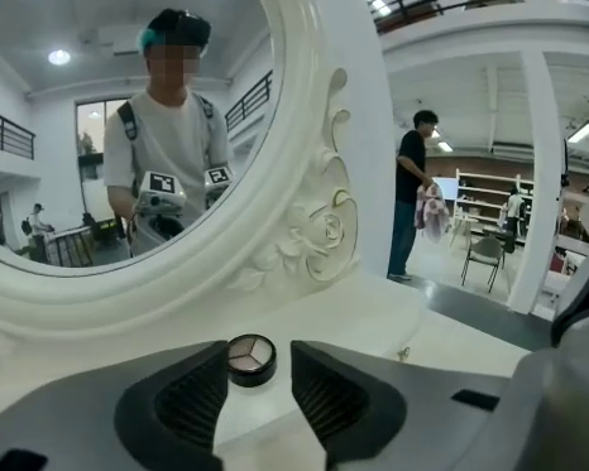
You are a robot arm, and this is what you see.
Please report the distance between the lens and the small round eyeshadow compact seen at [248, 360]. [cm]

14.0 centimetres

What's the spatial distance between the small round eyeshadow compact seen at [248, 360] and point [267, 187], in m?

0.162 metres

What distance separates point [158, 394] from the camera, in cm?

3.8 centimetres

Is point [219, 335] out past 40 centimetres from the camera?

no

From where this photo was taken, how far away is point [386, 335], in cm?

19.3 centimetres

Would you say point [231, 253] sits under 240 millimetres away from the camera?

yes

